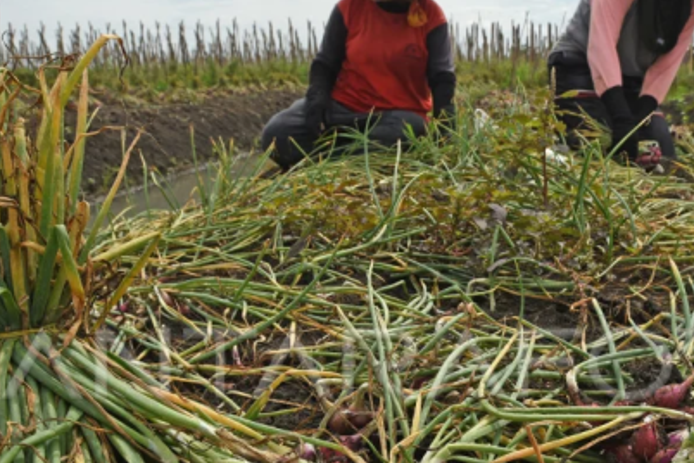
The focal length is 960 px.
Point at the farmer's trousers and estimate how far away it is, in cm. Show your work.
Position in the image: (337, 118)
Edge pixels: (261, 137), (427, 121)
Apparent size = √((427 - 261)² + (137 - 121)²) = 167 px
Actual size ≈ 55.5 cm
Depth = focal length · actual size / apparent size = 960 · 55.5 / 167 = 319.0 cm
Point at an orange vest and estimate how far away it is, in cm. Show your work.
Position in the image: (385, 57)
Edge pixels: (384, 9), (387, 109)
Apparent size = √((387 - 384)² + (109 - 9)²) = 100 px
Actual size ≈ 33.1 cm
Depth = focal length · actual size / apparent size = 960 · 33.1 / 100 = 317.8 cm
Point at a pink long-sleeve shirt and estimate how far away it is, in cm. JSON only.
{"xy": [624, 33], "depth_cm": 301.4}
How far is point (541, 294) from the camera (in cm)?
191.7
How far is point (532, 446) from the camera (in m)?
1.449
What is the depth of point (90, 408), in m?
1.228
